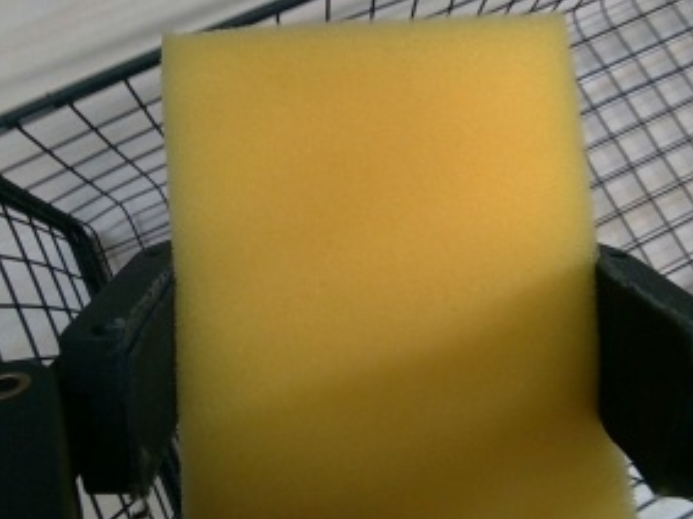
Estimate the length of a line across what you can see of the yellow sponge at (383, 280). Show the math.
Physical size ~ 6.4 cm
Opposite edges: (178, 290), (591, 270)
Size in pixels = sqrt((591 - 178)**2 + (290 - 270)**2) = 413 px
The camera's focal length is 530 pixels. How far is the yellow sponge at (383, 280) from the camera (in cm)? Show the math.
Depth = focal length * physical size / size in pixels = 530 * 6.4 / 413 = 8.2 cm
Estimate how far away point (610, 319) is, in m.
0.080
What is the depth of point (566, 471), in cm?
8.1
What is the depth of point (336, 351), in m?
0.080
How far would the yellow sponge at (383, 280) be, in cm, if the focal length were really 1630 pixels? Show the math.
Depth = focal length * physical size / size in pixels = 1630 * 6.4 / 413 = 25.3 cm
